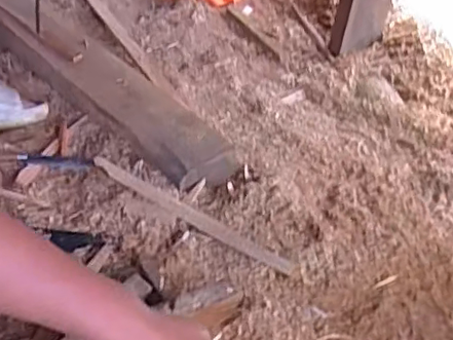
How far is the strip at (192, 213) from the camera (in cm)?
91.3
